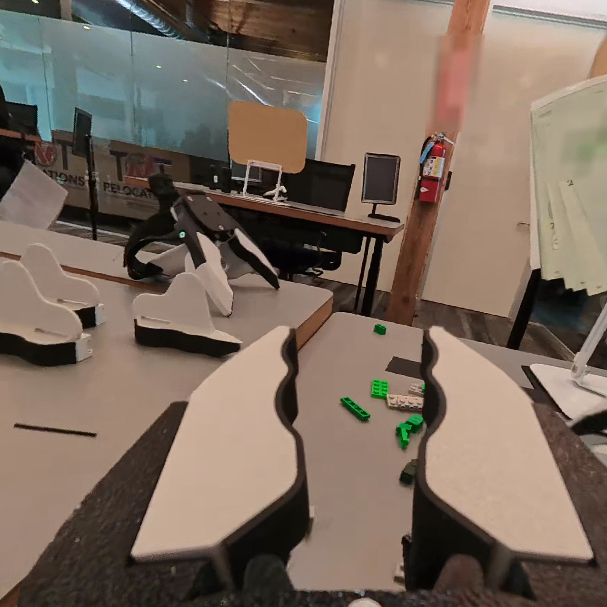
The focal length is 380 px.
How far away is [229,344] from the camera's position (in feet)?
1.014

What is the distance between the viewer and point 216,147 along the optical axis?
13.776ft

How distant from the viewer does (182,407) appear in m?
0.093

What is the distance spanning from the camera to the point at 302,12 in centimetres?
370.1

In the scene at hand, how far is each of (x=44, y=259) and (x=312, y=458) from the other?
262 millimetres

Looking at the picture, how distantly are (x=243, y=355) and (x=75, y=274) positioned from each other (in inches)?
17.66

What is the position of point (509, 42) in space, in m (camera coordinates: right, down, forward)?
(1.674, -2.037, 3.173)

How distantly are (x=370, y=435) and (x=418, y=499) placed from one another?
0.224 metres

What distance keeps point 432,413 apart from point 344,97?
4002 mm

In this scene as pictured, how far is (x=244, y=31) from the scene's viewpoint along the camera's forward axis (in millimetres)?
3887

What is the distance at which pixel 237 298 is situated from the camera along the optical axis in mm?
484

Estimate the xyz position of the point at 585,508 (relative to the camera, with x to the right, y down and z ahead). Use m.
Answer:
(0.050, 0.036, 0.057)

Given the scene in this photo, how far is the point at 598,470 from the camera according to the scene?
0.208 ft

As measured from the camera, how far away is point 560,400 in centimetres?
36.6

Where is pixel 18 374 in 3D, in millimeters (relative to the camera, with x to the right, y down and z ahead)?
(-171, 48, 261)

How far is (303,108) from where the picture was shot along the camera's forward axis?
12.553 feet
